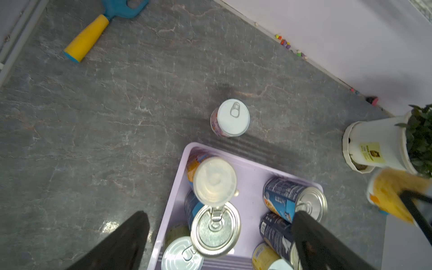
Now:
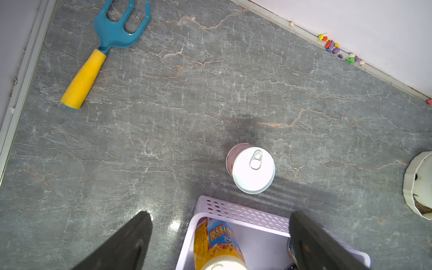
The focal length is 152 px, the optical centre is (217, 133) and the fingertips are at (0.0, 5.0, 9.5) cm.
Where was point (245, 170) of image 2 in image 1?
[227, 117]
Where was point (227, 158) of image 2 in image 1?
[211, 117]
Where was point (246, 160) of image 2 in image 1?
[227, 109]
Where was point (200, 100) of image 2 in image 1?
[189, 68]
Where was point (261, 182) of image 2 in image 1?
[239, 127]
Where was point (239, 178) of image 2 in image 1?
[223, 123]
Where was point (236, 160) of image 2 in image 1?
[219, 110]
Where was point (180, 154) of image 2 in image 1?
[171, 111]
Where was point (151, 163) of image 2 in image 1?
[145, 118]
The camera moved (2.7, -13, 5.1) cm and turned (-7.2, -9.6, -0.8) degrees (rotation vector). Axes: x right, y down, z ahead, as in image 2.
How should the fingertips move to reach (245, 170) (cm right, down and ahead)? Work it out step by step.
Same point in image 1: (227, 117)
Lens distortion: small
With the camera's turn undone = (227, 117) rotated by (7.2, 9.6, 0.8) degrees = (254, 97)
Disparity in y = 97 - 170 = -73 px
Pixels from centre = 97 - 133 = -36 px
Depth = (focal length * move down - pixels from centre * move ahead) / disparity = (152 * (-13) - (-36) * 5.1) / (-73) = (-1976 - (-183.6)) / (-73) = -1792.4 / (-73) = 24.6 cm
Right of the camera: about 4.5 cm
Down from the camera: about 5.7 cm
Offset = (right, down, depth) - fingertips = (4.5, 5.7, 24.6) - (0.0, 5.0, 9.5) = (4.5, 0.7, 15.1) cm
Is that point where the fingertips would close? no
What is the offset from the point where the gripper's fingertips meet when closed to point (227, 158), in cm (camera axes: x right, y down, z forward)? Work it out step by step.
Same point in image 1: (211, 117)
Lens distortion: small
With the camera's turn undone = (211, 117) rotated by (7.2, 9.6, 0.8) degrees = (237, 97)
Disparity in y = 97 - 158 = -61 px
Pixels from centre = 97 - 133 = -36 px
Depth = (focal length * move down - pixels from centre * move ahead) / disparity = (152 * (-13) - (-36) * 5.1) / (-61) = (-1976 - (-183.6)) / (-61) = -1792.4 / (-61) = 29.4 cm
Right of the camera: about 2.0 cm
Down from the camera: about 4.7 cm
Offset = (right, down, depth) - fingertips = (2.0, 4.7, 29.4) - (0.0, 5.0, 9.5) = (2.0, -0.3, 19.9) cm
Is that point where the fingertips would close? no
